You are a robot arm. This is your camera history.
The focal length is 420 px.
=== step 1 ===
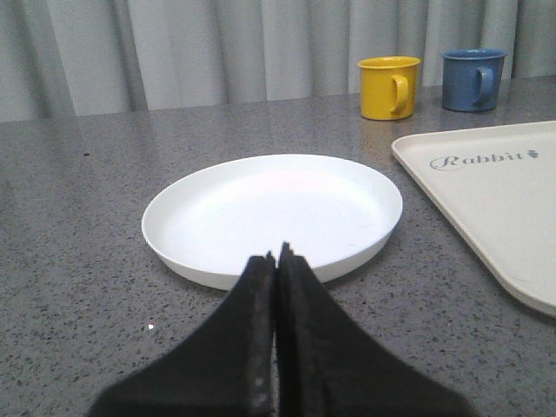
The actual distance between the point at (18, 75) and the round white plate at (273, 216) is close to 573 millimetres.
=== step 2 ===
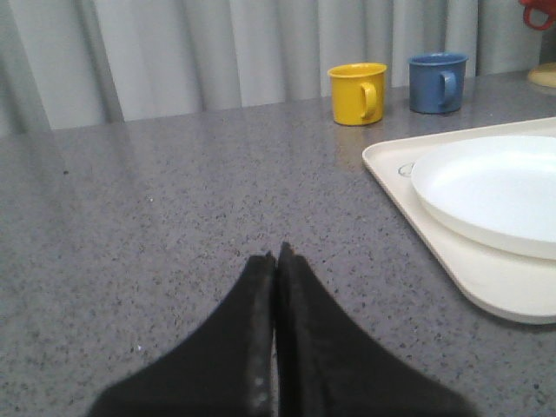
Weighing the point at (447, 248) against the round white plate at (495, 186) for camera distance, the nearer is the point at (447, 248).
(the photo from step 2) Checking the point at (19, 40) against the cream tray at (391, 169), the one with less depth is the cream tray at (391, 169).
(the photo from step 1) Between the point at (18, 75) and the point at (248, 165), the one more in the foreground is the point at (248, 165).
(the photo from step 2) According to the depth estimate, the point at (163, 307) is 273 millimetres from the camera.
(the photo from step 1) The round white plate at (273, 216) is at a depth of 331 millimetres.
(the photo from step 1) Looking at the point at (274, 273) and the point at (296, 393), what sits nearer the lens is the point at (296, 393).
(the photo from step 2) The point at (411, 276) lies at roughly 275 millimetres from the camera.
